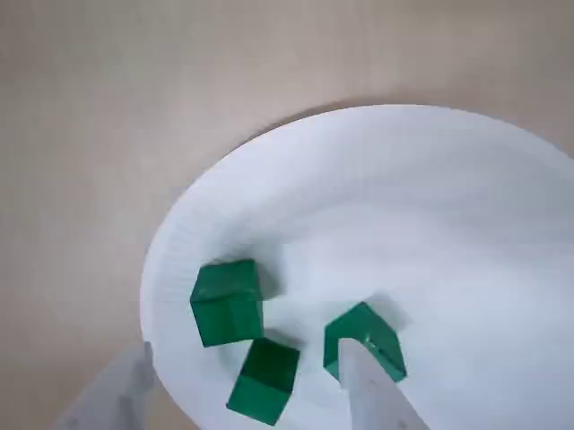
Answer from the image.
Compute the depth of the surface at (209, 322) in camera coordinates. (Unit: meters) Its depth is about 0.101 meters.
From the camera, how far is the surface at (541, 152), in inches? Looks like 3.4 inches.
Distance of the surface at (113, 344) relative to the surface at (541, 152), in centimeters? That's roughly 17.1 centimeters.
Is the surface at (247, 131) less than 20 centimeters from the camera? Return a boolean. true
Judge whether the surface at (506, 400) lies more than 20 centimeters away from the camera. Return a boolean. false
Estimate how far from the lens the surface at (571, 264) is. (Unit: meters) Approximately 0.099 meters.
